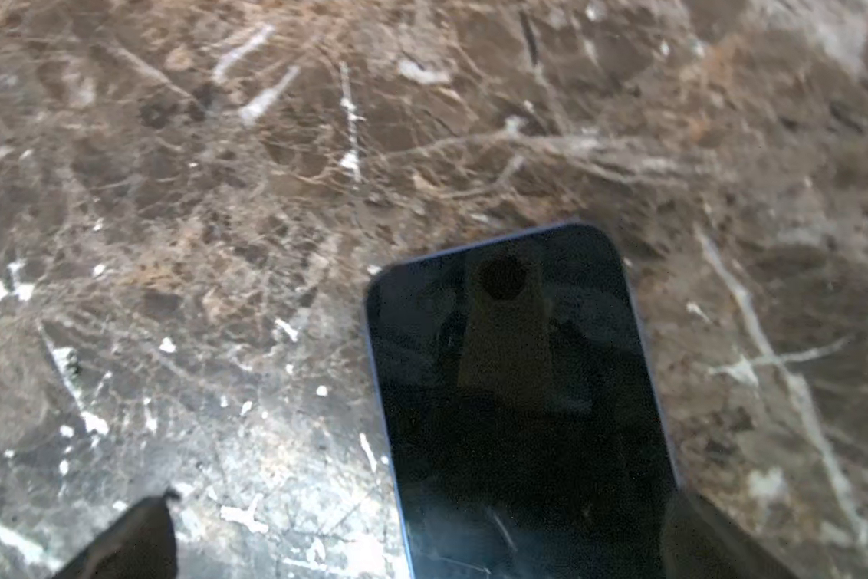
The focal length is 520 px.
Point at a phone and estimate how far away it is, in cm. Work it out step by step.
Pixel: (530, 452)
Edge pixels: (398, 499), (669, 449)
Size in pixels = sqrt((669 - 398)^2 + (499 - 449)^2) = 276 px
Physical size ≈ 7.4 cm
Distance from the camera = focal length * physical size / size in pixels = 520 * 7.4 / 276 = 13.9 cm
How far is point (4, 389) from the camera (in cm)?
16.9
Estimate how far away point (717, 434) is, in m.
0.132
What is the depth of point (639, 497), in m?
0.134
